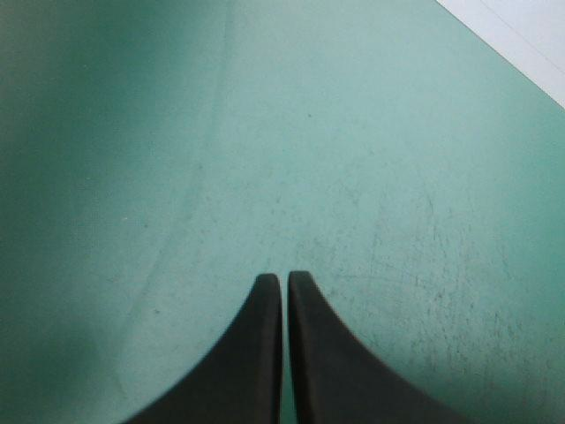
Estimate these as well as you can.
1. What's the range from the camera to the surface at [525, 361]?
16.1 in
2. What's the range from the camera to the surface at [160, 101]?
11.6 in
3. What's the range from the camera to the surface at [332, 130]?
14.7 in
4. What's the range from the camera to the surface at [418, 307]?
14.3 in
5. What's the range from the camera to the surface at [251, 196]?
12.2 in
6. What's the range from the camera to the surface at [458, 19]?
21.6 in
